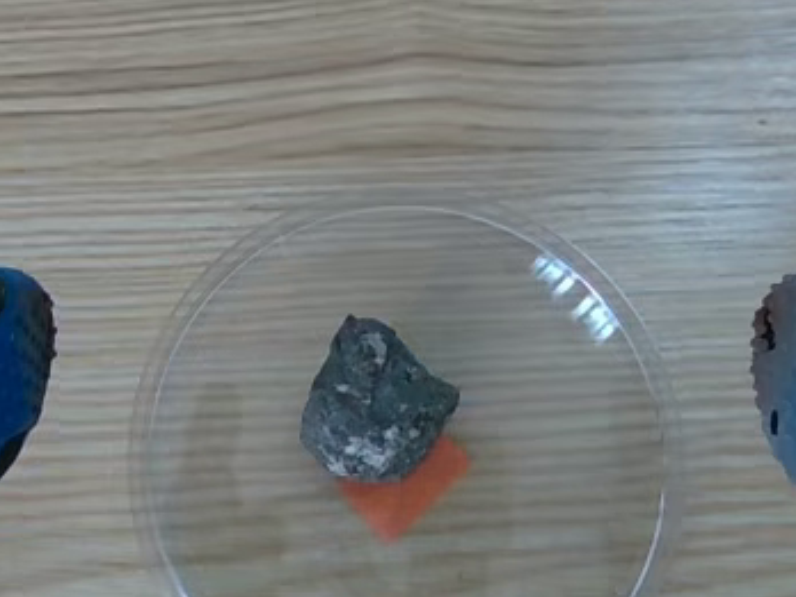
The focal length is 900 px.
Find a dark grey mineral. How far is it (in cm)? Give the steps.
Location: (378, 410)
Opposite edges: (331, 469), (410, 351)
Size in the image = sqrt((410 - 331)^2 + (469 - 351)^2) = 142 px
Real size ≈ 2.5 cm
Distance = focal length * real size / size in the image = 900 * 2.5 / 142 = 15.8 cm
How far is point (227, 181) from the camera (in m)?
0.177
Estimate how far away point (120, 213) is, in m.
0.179
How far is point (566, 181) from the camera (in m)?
0.169
